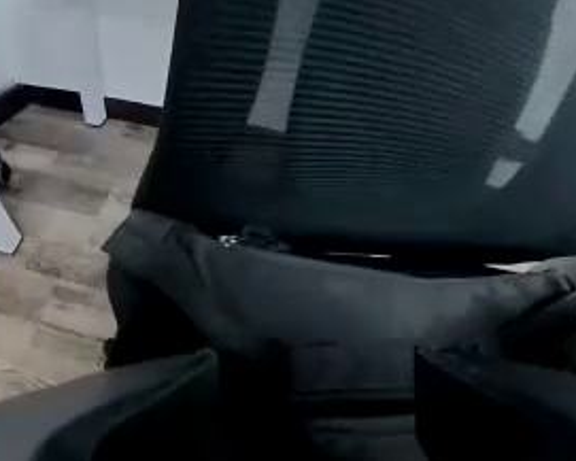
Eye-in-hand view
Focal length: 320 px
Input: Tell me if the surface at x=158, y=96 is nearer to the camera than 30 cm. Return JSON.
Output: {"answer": false}
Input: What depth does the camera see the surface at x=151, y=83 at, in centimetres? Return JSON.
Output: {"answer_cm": 81.3}
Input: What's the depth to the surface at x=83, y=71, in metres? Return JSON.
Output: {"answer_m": 0.778}
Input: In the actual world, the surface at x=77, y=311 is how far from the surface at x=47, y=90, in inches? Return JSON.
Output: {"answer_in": 28.8}
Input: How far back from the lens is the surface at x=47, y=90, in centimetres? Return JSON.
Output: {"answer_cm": 83.1}
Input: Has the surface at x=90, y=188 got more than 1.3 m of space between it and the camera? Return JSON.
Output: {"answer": false}
